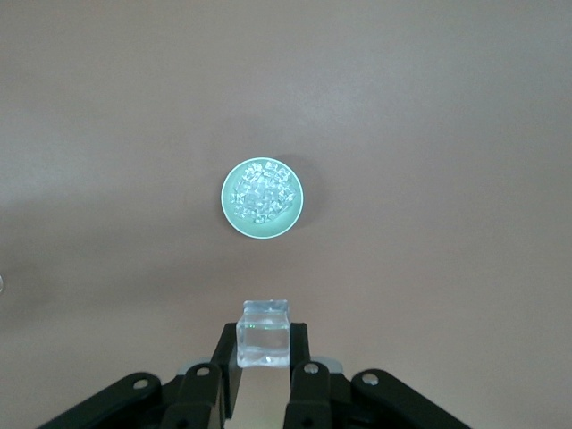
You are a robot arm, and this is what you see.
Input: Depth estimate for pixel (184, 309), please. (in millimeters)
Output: 657 millimeters
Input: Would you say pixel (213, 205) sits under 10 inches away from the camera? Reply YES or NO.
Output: NO
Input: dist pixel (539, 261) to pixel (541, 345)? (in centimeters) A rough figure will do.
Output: 18 centimeters
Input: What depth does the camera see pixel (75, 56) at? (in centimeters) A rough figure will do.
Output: 57 centimeters
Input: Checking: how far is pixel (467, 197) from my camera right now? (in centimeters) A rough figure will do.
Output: 62 centimeters
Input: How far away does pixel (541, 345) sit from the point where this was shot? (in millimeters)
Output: 674 millimeters
